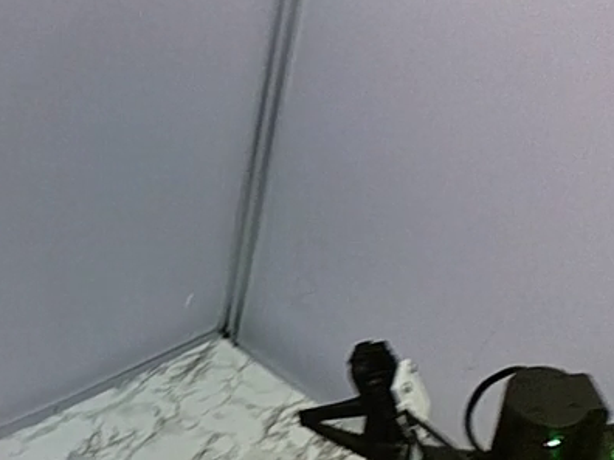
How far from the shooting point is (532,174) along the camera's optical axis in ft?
2.051

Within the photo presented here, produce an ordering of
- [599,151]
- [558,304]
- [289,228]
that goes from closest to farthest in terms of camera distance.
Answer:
[599,151] → [558,304] → [289,228]

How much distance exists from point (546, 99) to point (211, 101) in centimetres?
46.9

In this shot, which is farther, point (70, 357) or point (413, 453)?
point (70, 357)

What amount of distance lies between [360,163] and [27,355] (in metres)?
0.562

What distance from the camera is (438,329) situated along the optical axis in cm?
75.2

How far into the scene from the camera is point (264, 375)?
88.9cm

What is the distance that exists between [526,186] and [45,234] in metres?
0.617

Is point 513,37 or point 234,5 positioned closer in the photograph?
point 513,37

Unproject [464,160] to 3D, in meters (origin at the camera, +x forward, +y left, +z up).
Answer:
(0.680, -0.212, 0.094)

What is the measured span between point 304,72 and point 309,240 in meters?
0.276

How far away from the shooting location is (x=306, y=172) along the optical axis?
33.26 inches

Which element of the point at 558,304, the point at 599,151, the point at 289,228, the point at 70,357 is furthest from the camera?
the point at 289,228

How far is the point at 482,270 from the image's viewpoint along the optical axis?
69.3 cm

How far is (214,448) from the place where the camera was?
711mm

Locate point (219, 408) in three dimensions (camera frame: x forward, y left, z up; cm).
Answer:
(79.4, 13.7, -28.5)

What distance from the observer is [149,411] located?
0.748 meters

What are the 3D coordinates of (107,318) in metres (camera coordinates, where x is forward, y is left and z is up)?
(0.749, 0.303, -0.134)

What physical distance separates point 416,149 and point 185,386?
52.2cm

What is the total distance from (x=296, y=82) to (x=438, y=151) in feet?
0.856

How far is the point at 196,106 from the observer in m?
0.736

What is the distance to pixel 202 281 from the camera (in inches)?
35.60

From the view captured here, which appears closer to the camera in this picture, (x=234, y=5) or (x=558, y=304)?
(x=558, y=304)
